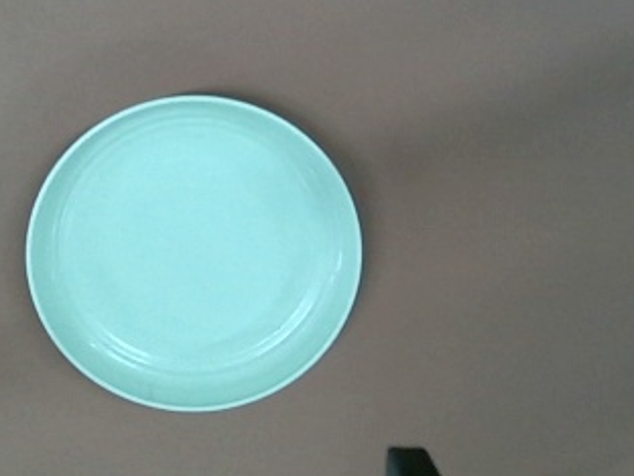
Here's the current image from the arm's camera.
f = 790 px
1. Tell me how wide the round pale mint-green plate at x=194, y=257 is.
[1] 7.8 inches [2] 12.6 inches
[1] 7.8 inches
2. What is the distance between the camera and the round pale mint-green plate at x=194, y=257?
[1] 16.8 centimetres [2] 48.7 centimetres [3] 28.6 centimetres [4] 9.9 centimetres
[2] 48.7 centimetres
